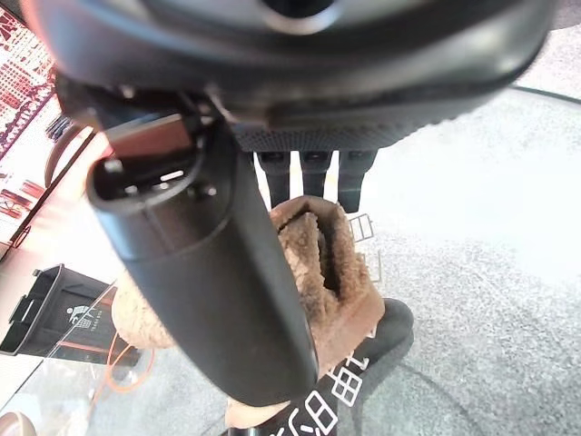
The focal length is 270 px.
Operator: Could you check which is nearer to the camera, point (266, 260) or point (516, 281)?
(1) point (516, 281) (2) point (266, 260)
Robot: (2)
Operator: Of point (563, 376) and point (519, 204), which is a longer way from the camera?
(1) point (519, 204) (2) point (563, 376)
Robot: (1)
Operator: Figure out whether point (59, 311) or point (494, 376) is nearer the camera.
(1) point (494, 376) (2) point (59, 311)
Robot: (1)
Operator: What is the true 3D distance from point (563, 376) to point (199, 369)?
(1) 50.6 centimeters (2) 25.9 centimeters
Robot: (1)
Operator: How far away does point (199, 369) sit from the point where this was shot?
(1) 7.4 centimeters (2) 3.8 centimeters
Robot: (1)
